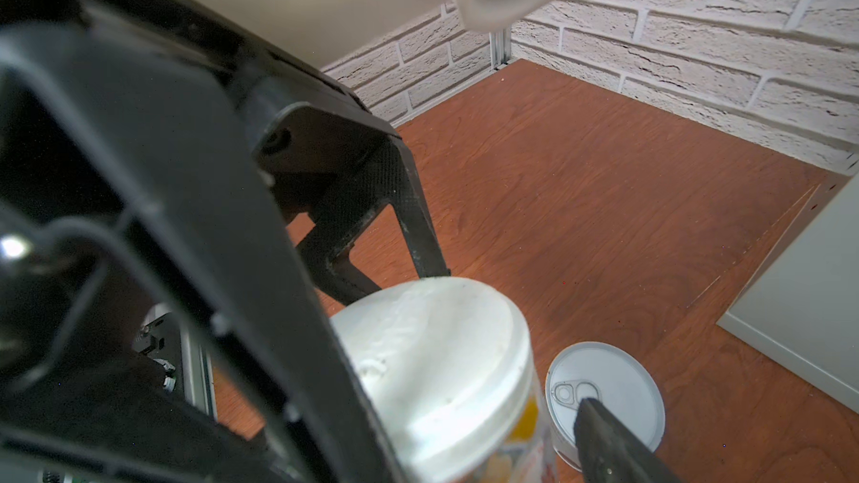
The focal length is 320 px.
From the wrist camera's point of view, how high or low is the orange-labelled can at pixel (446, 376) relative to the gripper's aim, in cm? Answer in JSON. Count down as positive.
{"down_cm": -3.6}
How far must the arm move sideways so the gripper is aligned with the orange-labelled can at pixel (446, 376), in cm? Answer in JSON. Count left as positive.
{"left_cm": -0.2}
